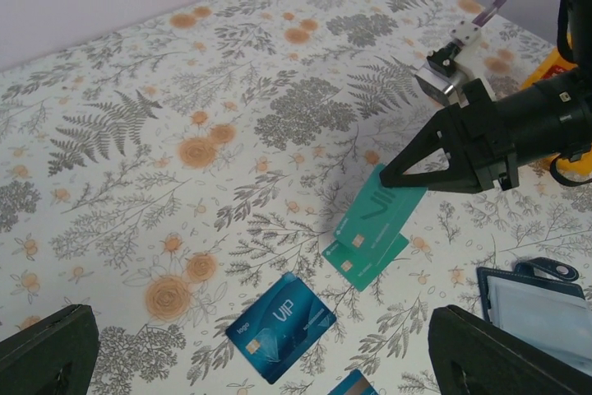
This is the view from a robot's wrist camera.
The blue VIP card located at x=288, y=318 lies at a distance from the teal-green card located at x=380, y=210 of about 0.132 m.
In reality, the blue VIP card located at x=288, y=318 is 0.085 m wide.
